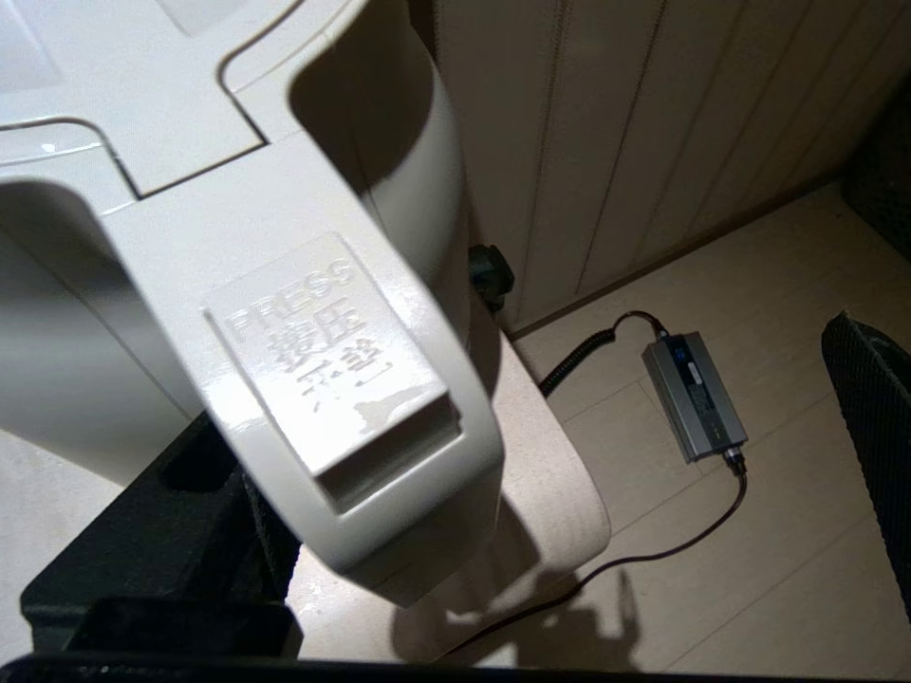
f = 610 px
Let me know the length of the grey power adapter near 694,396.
roughly 0.230 m
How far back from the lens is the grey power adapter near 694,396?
roughly 1.066 m
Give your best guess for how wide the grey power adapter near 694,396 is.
roughly 0.111 m
